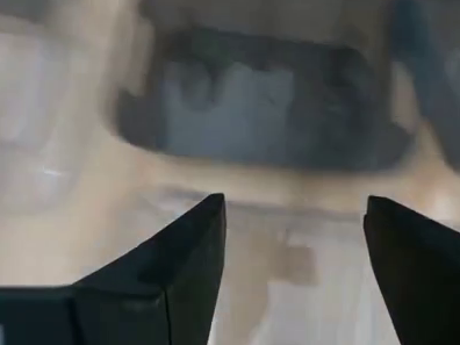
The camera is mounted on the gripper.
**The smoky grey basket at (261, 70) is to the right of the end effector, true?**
no

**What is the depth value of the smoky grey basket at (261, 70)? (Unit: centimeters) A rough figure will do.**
roughly 33 cm

